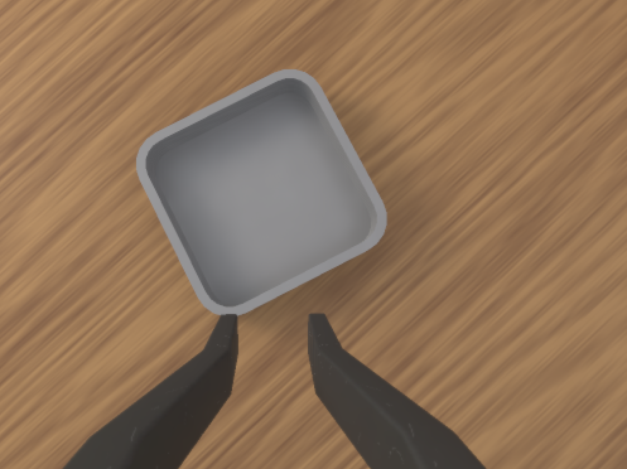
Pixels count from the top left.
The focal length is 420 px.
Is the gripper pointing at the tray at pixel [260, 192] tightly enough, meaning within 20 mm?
no

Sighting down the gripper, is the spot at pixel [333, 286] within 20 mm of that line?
no

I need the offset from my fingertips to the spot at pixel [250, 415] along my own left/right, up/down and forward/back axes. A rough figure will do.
14 mm left / 90 mm down / 84 mm forward

